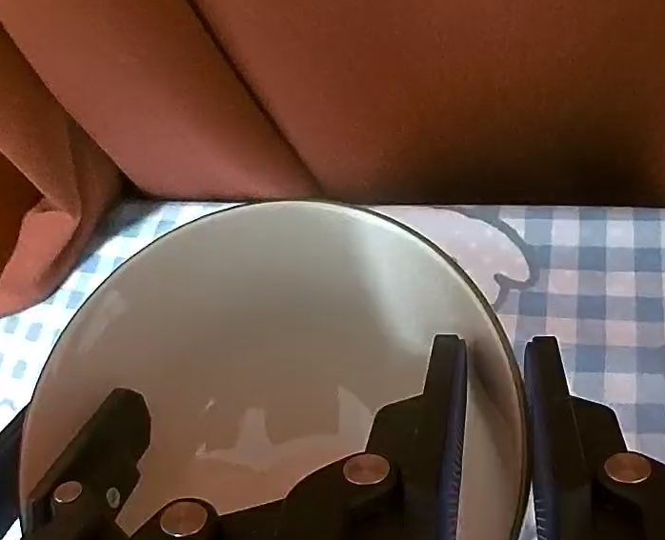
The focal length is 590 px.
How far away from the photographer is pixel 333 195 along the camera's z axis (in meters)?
0.36

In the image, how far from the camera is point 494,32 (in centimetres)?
21.4

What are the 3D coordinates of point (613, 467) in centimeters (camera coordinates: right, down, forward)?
(3.8, 2.9, 7.3)

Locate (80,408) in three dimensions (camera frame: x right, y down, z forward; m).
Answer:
(-0.071, 0.038, 0.148)

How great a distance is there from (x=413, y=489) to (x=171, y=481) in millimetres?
104

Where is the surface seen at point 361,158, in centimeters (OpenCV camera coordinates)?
(1.5, -6.0, 31.5)

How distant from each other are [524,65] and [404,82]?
0.181 ft

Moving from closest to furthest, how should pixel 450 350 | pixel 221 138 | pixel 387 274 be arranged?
pixel 450 350, pixel 387 274, pixel 221 138

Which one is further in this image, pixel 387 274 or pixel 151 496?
pixel 151 496

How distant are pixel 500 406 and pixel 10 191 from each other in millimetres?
466

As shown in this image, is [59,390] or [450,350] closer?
[450,350]

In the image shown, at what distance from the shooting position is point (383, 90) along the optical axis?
0.859ft

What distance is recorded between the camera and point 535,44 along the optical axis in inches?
8.41

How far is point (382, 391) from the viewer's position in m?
0.15

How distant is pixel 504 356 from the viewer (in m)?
0.10

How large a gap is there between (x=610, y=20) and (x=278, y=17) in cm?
13.7

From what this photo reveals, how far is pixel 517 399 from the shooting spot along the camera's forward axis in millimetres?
101

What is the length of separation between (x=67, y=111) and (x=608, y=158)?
295mm

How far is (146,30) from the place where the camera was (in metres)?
0.24

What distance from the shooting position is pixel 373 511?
0.253 feet

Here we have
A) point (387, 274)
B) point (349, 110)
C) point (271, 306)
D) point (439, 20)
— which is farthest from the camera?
point (349, 110)

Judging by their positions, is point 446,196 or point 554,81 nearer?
point 554,81

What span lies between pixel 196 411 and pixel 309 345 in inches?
1.60
